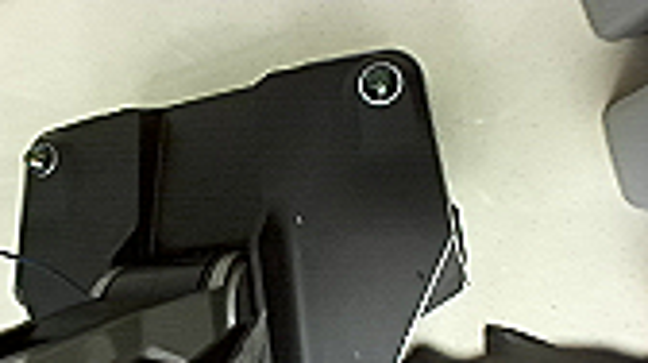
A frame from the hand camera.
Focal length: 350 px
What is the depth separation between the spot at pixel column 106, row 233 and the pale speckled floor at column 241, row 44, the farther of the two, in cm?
29.4
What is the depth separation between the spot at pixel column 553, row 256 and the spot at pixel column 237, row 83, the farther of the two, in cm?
16.4
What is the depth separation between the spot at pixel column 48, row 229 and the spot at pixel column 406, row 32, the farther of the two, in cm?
17.6
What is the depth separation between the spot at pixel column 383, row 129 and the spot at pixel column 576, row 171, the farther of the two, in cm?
20.1
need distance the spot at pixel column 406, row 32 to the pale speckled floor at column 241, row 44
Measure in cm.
36.9
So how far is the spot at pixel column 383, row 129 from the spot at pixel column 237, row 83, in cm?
48.0
